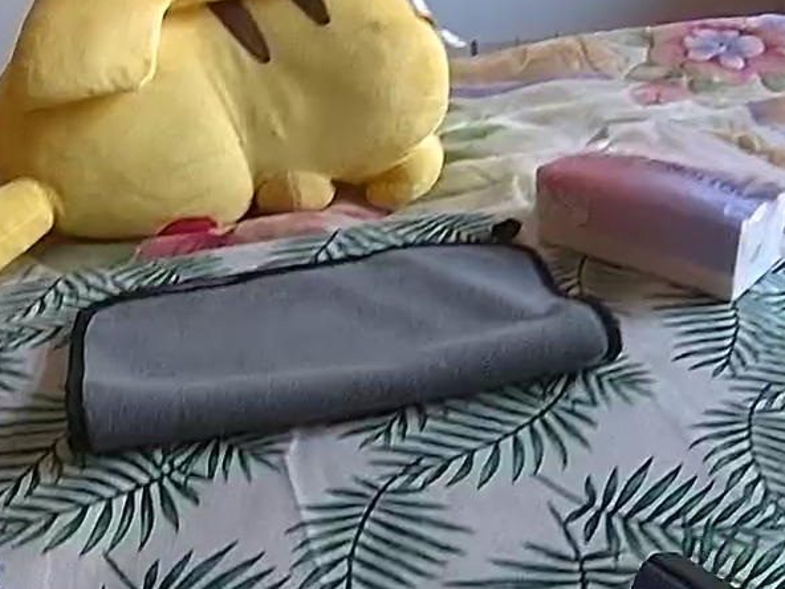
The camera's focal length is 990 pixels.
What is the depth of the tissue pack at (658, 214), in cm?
62.2
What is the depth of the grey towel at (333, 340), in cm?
52.2
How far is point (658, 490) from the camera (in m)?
0.419
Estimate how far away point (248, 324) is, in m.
0.572
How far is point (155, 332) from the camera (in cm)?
57.2
